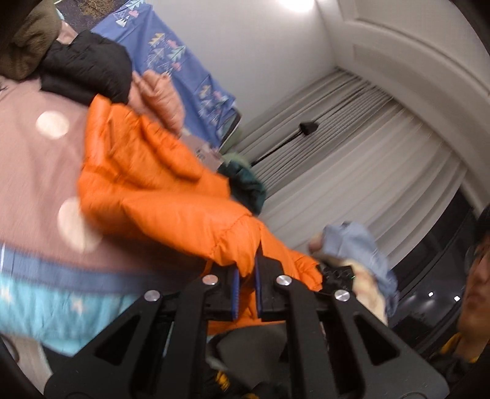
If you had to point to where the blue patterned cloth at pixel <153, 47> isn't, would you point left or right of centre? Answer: right
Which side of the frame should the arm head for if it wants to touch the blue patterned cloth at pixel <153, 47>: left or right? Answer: left
